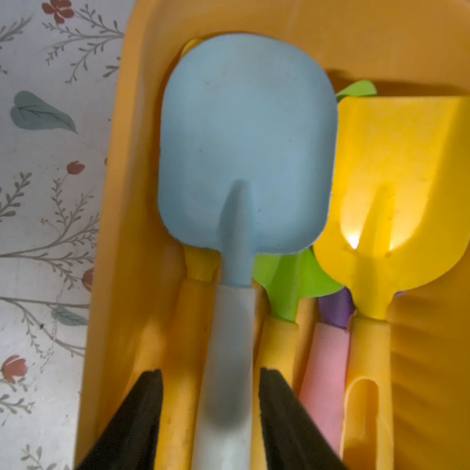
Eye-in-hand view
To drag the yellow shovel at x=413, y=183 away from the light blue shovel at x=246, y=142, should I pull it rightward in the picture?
yes

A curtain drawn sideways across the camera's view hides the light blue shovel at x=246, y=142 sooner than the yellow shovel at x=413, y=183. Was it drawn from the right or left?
left

